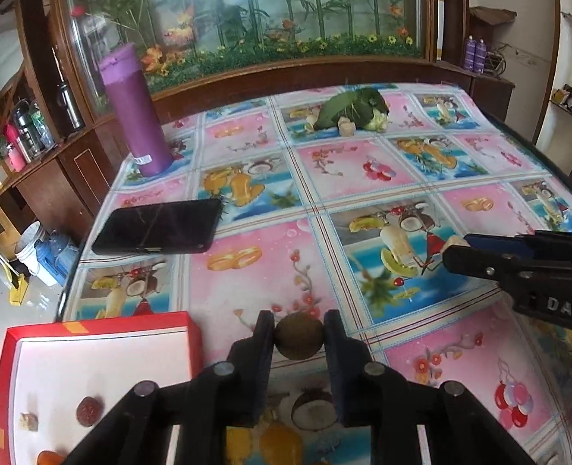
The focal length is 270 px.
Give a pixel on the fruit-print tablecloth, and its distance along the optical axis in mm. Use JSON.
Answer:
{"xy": [388, 176], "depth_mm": 313}

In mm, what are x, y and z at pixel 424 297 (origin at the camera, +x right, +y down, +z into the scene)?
(115, 53, 195)

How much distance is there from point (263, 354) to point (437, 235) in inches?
8.83

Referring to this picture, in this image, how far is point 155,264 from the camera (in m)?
0.259

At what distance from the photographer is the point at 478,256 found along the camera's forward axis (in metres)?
0.128

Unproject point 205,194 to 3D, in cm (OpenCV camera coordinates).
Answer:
(-10.4, -5.0, 33.3)

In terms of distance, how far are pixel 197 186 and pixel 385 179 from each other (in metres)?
0.246

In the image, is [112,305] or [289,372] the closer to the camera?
[289,372]

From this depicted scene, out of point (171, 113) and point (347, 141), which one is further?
point (171, 113)

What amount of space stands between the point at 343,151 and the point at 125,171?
0.372 m

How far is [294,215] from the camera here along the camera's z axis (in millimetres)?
280

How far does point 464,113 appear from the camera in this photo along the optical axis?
1.485ft

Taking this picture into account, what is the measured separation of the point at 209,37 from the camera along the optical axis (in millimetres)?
956

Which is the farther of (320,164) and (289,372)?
(320,164)

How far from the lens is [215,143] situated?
439 mm

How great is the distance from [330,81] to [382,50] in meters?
0.363

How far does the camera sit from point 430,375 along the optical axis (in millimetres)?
150

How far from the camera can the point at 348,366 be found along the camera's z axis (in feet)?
0.256
